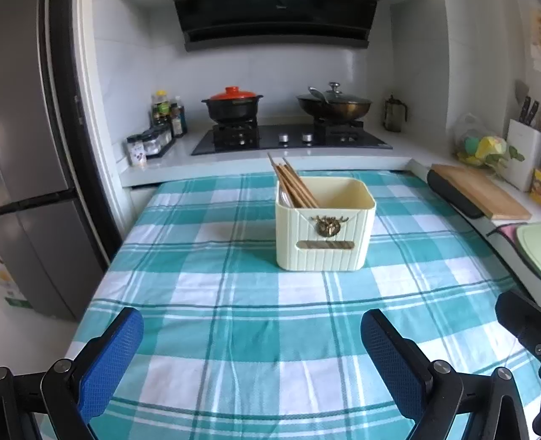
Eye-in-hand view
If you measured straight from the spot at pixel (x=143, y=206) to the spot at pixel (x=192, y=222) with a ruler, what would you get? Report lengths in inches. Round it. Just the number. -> 15
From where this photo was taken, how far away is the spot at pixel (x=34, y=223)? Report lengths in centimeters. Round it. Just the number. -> 77
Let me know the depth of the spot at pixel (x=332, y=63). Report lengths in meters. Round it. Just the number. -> 1.14
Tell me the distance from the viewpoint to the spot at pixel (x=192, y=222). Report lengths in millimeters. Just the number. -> 597
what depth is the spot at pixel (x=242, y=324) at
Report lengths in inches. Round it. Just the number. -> 14
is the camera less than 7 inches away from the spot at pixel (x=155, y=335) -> no
